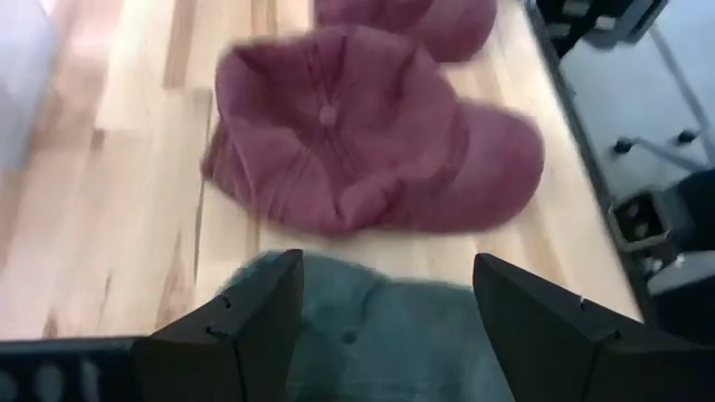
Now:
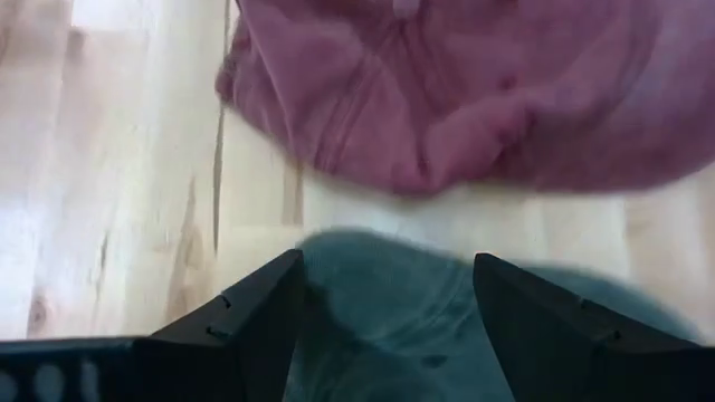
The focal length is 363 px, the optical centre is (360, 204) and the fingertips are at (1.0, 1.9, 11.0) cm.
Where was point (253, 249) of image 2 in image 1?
[223, 276]
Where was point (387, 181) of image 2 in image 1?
[316, 225]
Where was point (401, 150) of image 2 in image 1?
[325, 205]
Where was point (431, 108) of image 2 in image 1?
[346, 180]
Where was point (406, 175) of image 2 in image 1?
[328, 221]
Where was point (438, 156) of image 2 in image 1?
[348, 208]
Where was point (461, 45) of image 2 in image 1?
[364, 143]
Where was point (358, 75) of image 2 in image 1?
[297, 159]
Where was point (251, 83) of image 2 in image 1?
[227, 163]
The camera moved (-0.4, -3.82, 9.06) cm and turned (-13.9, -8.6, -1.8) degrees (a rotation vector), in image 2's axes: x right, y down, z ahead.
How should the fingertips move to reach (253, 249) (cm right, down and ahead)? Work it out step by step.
Same point in image 1: (223, 276)
Lens distortion: small
Without the rotation = (223, 276) rotated by (13.9, 8.6, 1.8) degrees = (284, 182)
Disparity in y = 182 - 249 = -67 px
Pixels from centre = 182 - 204 = -22 px
Depth = (focal length · move down - pixels from centre · move ahead) / disparity = (363 · (-3.82) - (-22) · 9.06) / (-67) = (-1386.66 - (-199.32)) / (-67) = -1187.34 / (-67) = 17.7 cm
Right of the camera = (x - centre x) · depth / focal length = (253 - 360) · 17.7 / 363 = -5.2 cm
Down from the camera = (y - centre y) · depth / focal length = (249 - 204) · 17.7 / 363 = 2.2 cm
From the fingertips = (right, down, depth) - fingertips = (-5.2, 2.2, 17.7) - (1.0, 1.9, 11.0) = (-6.2, 0.3, 6.7) cm
Would the fingertips close on that exact spot? no
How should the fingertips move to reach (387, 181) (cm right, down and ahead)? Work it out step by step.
Same point in image 1: (316, 225)
Lens distortion: small
Without the rotation = (316, 225) rotated by (13.9, 8.6, 1.8) degrees = (371, 136)
Disparity in y = 136 - 181 = -45 px
Pixels from centre = 136 - 204 = -68 px
Depth = (focal length · move down - pixels from centre · move ahead) / disparity = (363 · (-3.82) - (-68) · 9.06) / (-45) = (-1386.66 - (-616.08)) / (-45) = -770.58 / (-45) = 17.1 cm
Right of the camera = (x - centre x) · depth / focal length = (387 - 360) · 17.1 / 363 = 1.3 cm
Down from the camera = (y - centre y) · depth / focal length = (181 - 204) · 17.1 / 363 = -1.1 cm
From the fingertips = (right, down, depth) - fingertips = (1.3, -1.1, 17.1) - (1.0, 1.9, 11.0) = (0.3, -3.0, 6.1) cm
Would the fingertips close on that exact spot? no
